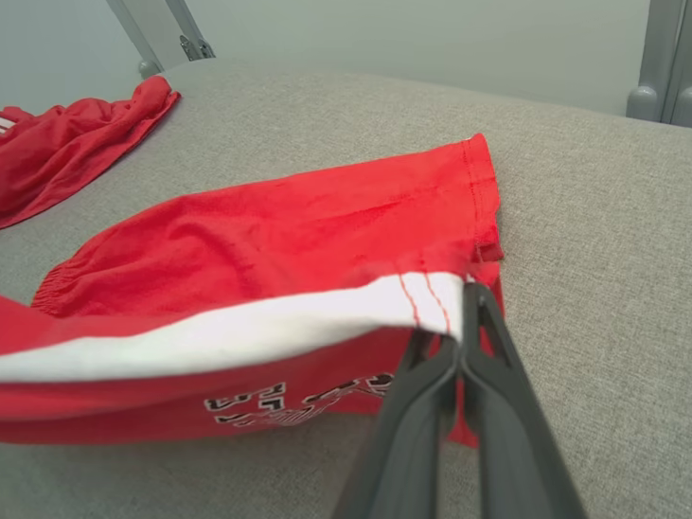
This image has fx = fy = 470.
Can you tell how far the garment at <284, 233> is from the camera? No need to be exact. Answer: 30 centimetres
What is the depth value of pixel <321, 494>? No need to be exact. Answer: 21 centimetres
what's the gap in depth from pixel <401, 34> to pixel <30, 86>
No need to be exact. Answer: 18 centimetres
